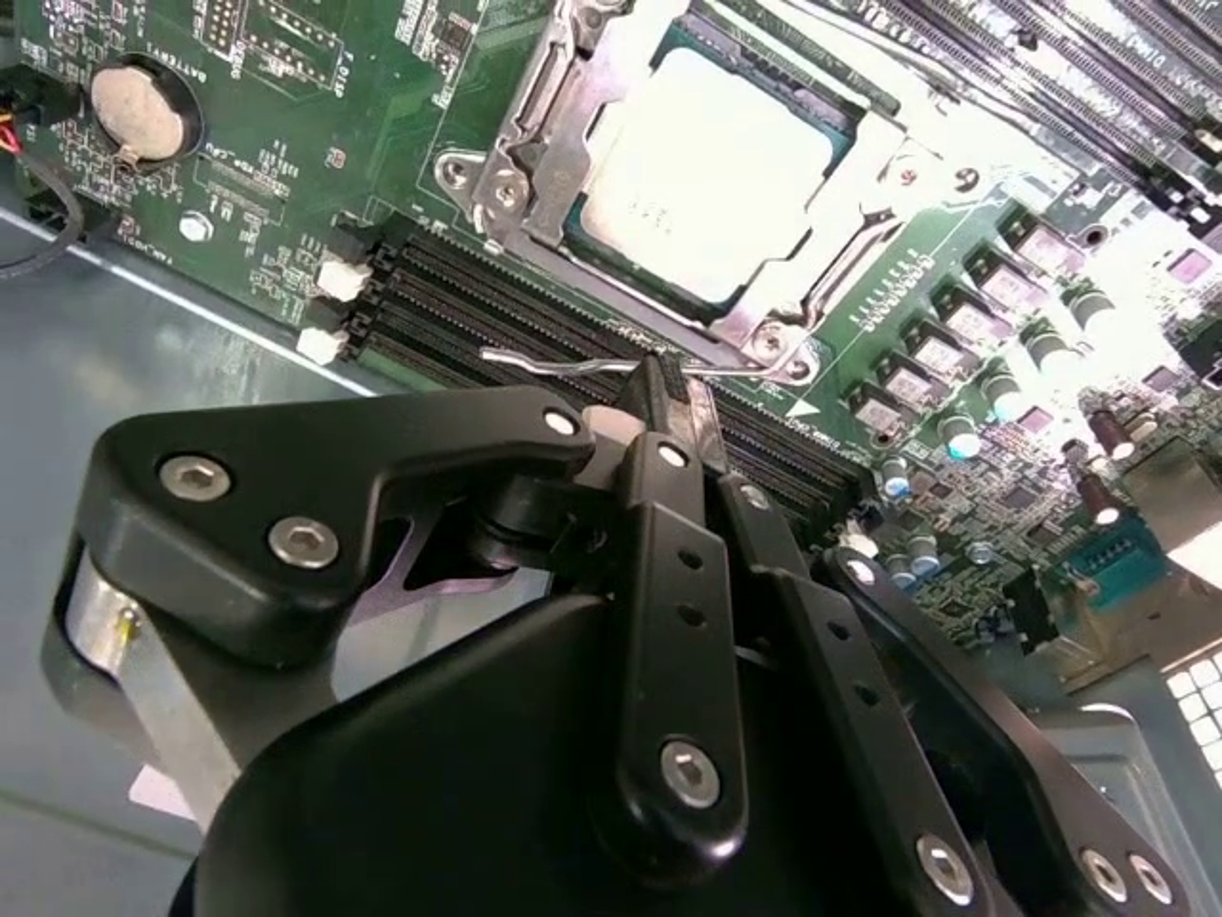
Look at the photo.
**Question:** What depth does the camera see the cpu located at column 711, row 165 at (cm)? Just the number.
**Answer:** 15.5

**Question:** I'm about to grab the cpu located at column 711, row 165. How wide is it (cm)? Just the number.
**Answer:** 4.6

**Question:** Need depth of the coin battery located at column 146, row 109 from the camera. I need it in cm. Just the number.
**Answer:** 16.4

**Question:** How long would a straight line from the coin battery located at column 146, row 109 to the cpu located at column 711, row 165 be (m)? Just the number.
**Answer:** 0.124

